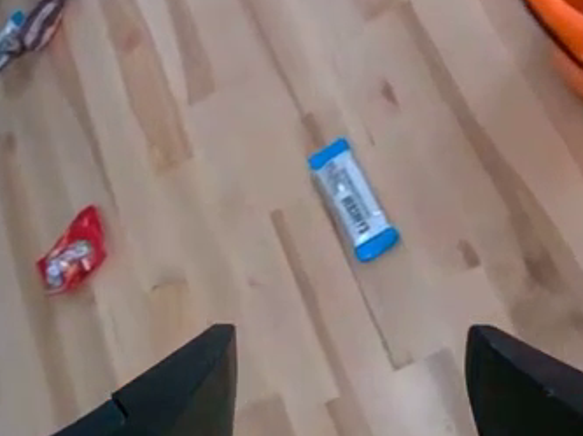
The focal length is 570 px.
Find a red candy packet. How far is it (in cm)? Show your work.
Pixel: (72, 261)
Edges: (46, 290), (100, 226)
Apparent size = √((100 - 46)² + (290 - 226)²) = 84 px
True size ≈ 7.4 cm
Distance from the camera = focal length × true size / apparent size = 570 × 7.4 / 84 = 50.2 cm
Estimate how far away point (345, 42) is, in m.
0.478
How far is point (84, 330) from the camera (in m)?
0.509
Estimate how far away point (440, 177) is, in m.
0.429
